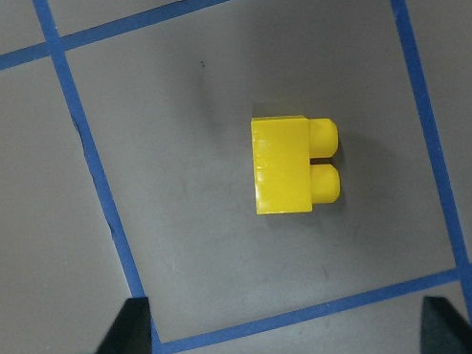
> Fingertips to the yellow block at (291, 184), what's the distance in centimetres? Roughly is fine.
Approx. 14 centimeters
